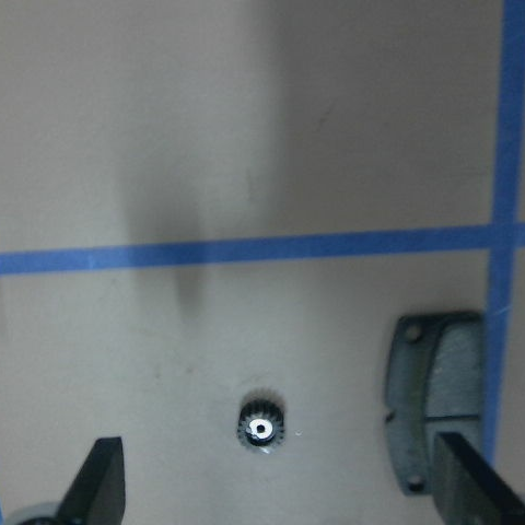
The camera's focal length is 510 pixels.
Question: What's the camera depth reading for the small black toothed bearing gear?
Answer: Around 24.1 cm.

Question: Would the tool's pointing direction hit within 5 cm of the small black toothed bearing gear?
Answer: Yes.

